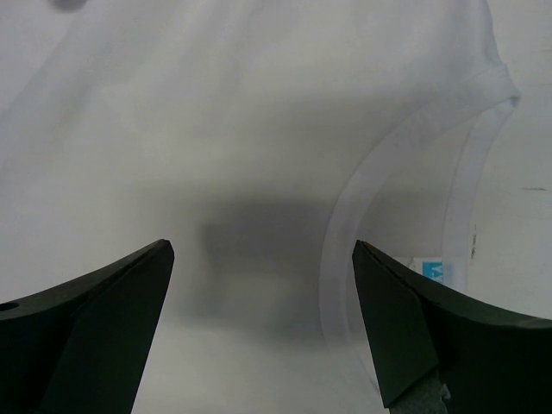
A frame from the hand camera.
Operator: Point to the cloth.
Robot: 172,103
